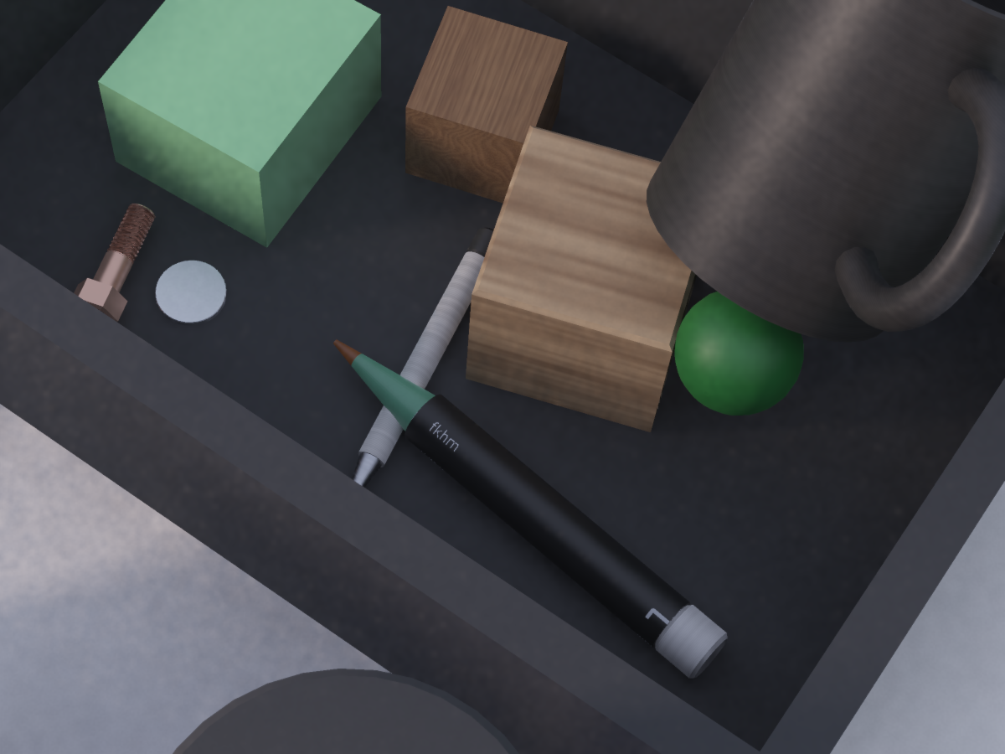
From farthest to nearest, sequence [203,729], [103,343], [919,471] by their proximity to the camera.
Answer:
[919,471], [103,343], [203,729]

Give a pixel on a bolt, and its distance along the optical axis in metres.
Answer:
[117,263], 0.587 metres

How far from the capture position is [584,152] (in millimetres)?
560

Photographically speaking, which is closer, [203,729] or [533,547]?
[203,729]

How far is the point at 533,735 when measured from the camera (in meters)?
0.521

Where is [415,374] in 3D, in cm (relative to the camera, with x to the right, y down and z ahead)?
(-2.3, -0.1, 57.9)

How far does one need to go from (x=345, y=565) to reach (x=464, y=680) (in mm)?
43

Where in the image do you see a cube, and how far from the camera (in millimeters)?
(579, 285), 543 millimeters

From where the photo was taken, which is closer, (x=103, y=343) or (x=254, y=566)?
(x=103, y=343)

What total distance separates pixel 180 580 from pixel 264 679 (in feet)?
0.113

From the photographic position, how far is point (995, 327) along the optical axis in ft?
1.975

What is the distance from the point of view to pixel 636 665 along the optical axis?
556 millimetres

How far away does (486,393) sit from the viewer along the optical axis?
58.6 centimetres

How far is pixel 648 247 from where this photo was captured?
549 millimetres

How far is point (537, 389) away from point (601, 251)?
0.162 ft

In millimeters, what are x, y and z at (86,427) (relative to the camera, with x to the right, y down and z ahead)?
(-104, 13, 548)

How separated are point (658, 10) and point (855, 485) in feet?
0.463

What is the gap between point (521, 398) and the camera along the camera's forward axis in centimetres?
58.6

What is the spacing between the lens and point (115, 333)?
0.509m
